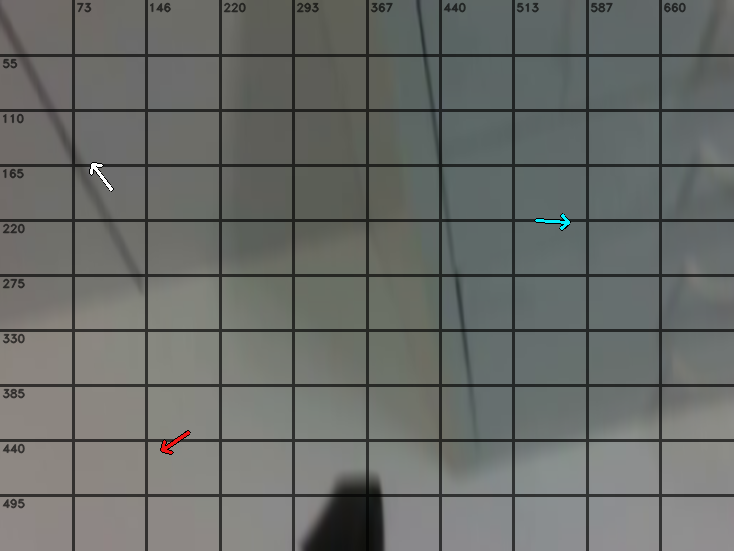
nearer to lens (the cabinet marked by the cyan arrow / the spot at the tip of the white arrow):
The cabinet marked by the cyan arrow
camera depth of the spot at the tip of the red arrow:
611mm
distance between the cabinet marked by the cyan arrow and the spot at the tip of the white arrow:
376mm
